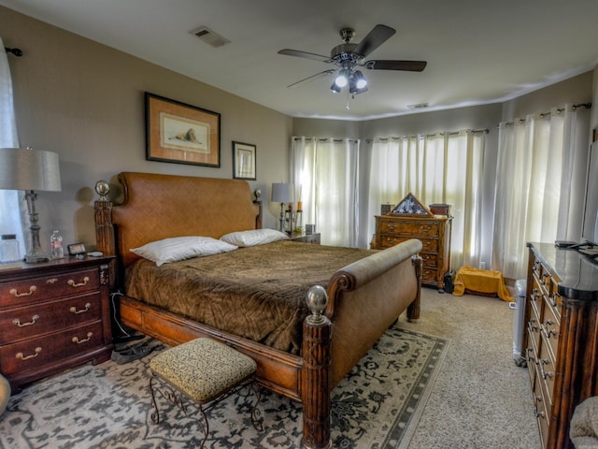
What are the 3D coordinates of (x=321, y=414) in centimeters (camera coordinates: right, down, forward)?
(12, 97, 150)

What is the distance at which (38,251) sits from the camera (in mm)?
2189

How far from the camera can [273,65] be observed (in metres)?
3.16

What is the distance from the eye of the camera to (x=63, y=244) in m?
2.56

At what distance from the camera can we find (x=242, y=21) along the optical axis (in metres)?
2.35

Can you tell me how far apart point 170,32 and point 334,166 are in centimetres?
335

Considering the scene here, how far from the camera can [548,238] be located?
365 centimetres

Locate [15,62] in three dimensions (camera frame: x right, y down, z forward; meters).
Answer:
(-2.16, -1.23, 2.25)

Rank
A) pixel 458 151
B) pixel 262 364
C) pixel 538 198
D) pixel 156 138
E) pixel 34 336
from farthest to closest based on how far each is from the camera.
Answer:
pixel 458 151
pixel 538 198
pixel 156 138
pixel 34 336
pixel 262 364

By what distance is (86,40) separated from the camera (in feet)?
8.66

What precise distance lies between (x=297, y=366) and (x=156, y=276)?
1.48 metres

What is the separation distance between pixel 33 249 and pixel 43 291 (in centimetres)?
34

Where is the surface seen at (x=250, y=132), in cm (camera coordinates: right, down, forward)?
(-72, -137, 440)

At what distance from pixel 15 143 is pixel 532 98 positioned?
5.51 metres

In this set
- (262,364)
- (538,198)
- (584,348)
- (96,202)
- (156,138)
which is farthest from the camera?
(538,198)

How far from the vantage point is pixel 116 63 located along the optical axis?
9.35 ft

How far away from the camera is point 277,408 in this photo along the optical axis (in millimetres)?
1880

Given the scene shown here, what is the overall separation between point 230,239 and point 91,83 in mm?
2031

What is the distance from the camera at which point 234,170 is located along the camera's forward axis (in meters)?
4.16

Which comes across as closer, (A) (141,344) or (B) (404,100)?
(A) (141,344)

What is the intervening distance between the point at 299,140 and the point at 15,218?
3.96 metres

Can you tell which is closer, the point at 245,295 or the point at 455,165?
the point at 245,295

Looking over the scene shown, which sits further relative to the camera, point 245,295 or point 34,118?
point 34,118
